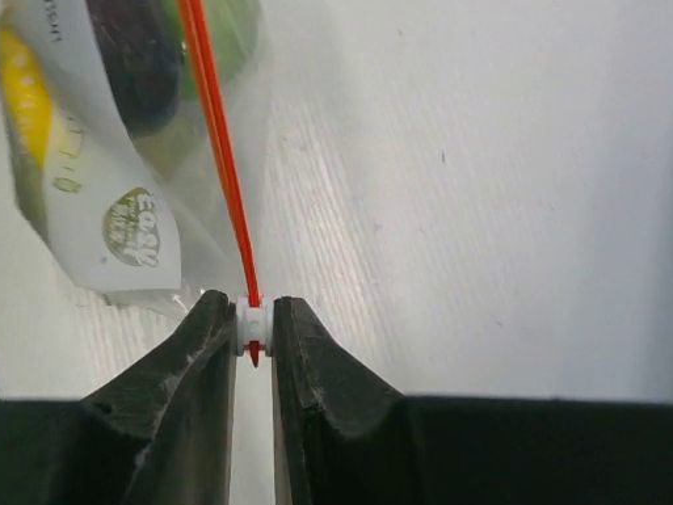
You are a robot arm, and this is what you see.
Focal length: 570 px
[request] Tell me how far it is between the point at (x=277, y=312) and the point at (x=579, y=156). Measure in meters.
[reply] 0.308
[request] Check: the point at (x=277, y=312) nearer than 0.07 meters to camera?
[reply] No.
[request] Guess how far the point at (x=385, y=186) is from the lens. Measure in meters.
[reply] 0.363
[request] The point at (x=112, y=461) is how far from the camera? Measure in meters.
[reply] 0.040
[request] If you measured straight from the point at (x=448, y=118) to the point at (x=112, y=461) with a ruler, what would you get? Measure in meters.
[reply] 0.360
[request] I want to know how far the point at (x=329, y=1) is from the camera. Measure in meters.
[reply] 0.382
[request] Could you estimate how far the point at (x=448, y=118) is from the camera? Measure in meters.
[reply] 0.374
